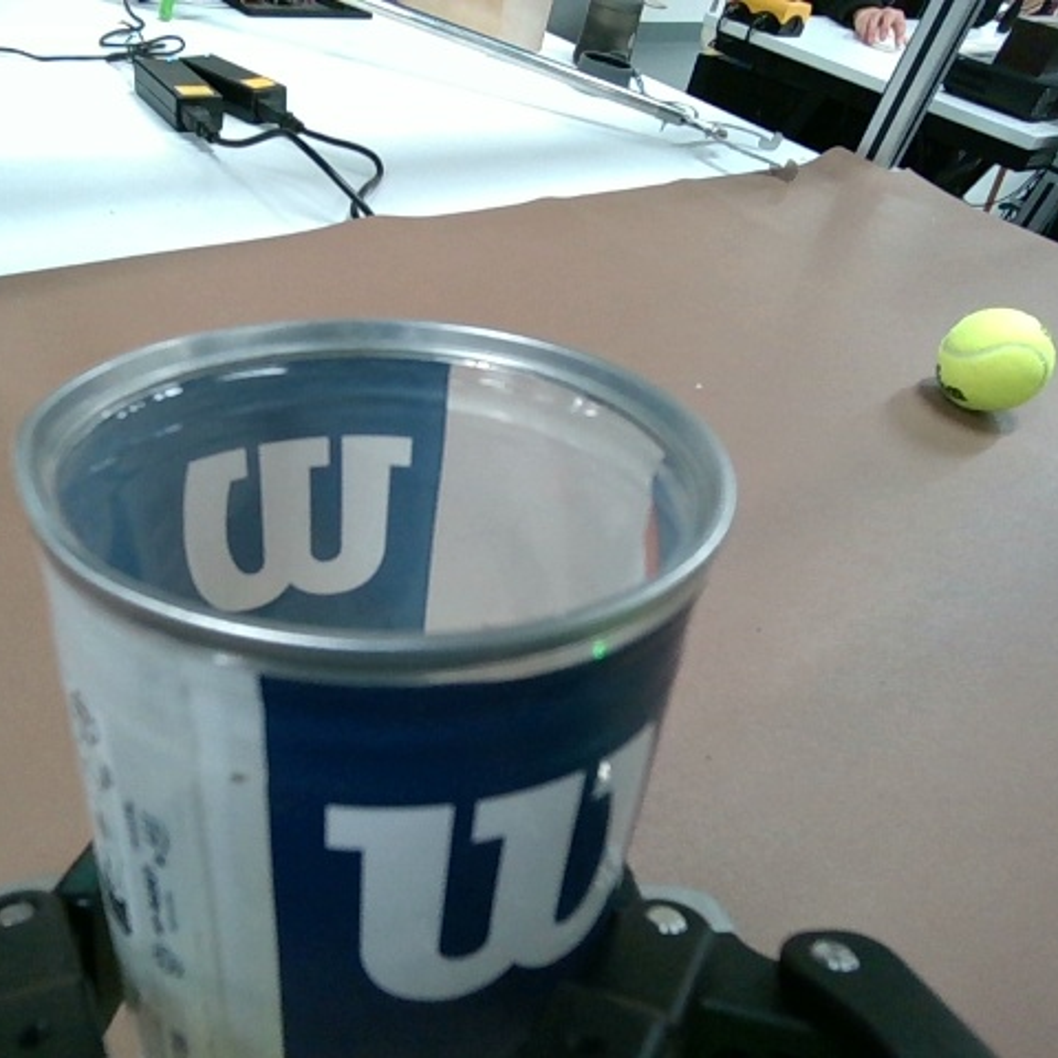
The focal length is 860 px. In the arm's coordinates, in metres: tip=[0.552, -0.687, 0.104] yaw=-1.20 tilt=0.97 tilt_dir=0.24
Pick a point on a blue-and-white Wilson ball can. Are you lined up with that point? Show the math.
Blue-and-white Wilson ball can: at (375, 567)
Going straight down, the gripper lands at: (315, 1055)
Gap right in the picture ≈ -0.006 m (measured in the arm's xy plane; from this camera angle, the point appears right of the landing spot)
Gap up in the picture ≈ 0.026 m
Picture right, in the arm's axes = (cos(yaw), sin(yaw)) = (cos(-1.20), sin(-1.20)) = (0.362, -0.932)
Picture up, in the arm's axes = (-sin(yaw), cos(yaw)) = (0.932, 0.362)
Move = gap right · picture right + gap up · picture up = -0.006 · (0.362, -0.932) + 0.026 · (0.932, 0.362) = (0.022, 0.015) m
New position = tip + move = (0.552, -0.687) + (0.022, 0.015) = (0.574, -0.672) m
Length of the move = √(0.022² + 0.015²) = 0.027 m
Lined up (within 0.02 m)? 0.027 ≥ 0.02, so no
